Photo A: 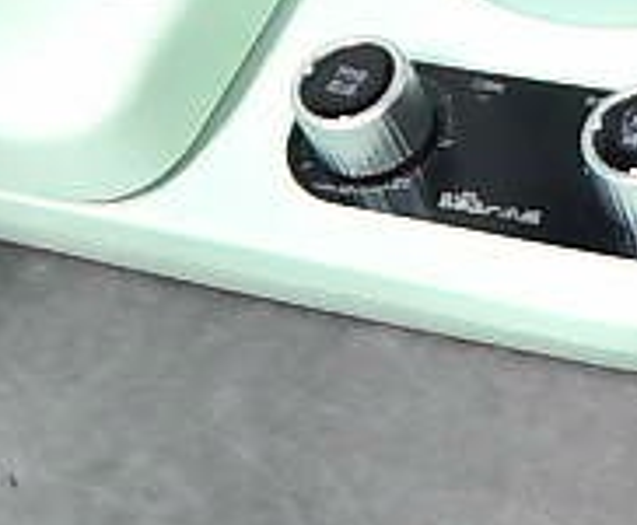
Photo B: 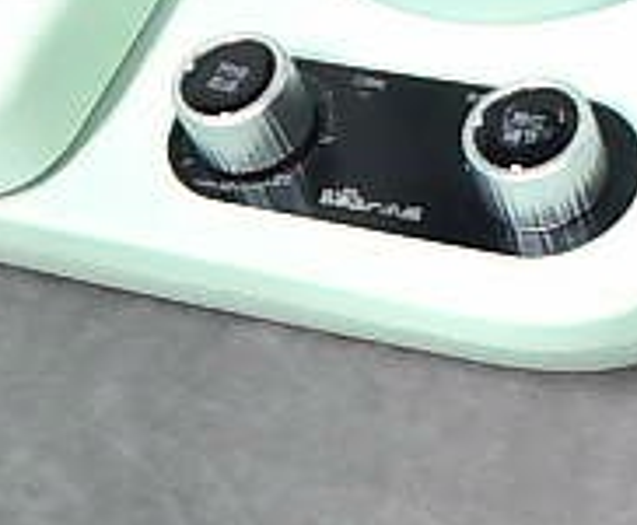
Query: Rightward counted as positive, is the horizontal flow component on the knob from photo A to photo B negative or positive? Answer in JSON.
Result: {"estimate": "negative"}
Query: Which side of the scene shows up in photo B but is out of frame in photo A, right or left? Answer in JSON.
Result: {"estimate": "right"}
